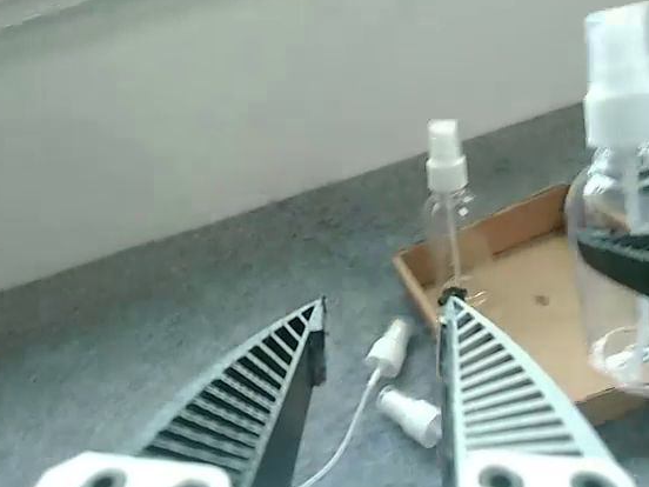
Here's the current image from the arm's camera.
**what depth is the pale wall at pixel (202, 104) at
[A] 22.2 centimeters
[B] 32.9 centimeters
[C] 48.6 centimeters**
C

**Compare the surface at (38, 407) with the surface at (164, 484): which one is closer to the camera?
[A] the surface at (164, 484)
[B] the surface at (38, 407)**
A

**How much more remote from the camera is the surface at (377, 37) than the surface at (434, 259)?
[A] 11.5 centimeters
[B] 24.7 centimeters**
A

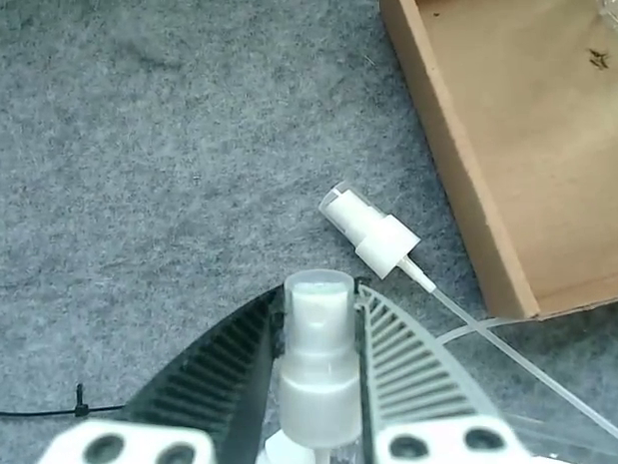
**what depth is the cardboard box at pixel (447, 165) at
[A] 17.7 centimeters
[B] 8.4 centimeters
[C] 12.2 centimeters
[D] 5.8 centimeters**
A

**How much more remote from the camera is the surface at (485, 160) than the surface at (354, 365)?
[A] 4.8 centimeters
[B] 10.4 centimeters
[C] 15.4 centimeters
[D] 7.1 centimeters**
D

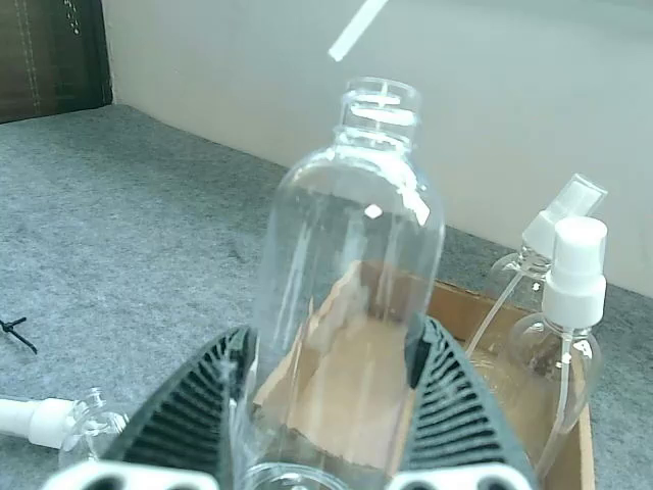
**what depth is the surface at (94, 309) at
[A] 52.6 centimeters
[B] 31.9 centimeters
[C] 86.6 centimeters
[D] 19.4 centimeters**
B

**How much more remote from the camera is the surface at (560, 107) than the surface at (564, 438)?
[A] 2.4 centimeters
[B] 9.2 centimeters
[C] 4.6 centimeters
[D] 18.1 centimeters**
D

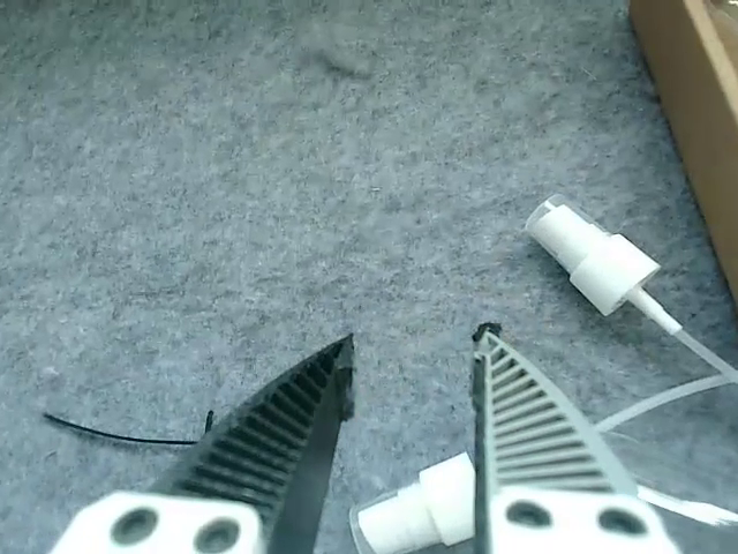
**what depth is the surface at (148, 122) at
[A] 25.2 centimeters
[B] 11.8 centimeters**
A

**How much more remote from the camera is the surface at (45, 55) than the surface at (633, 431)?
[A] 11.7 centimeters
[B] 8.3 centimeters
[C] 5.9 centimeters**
A

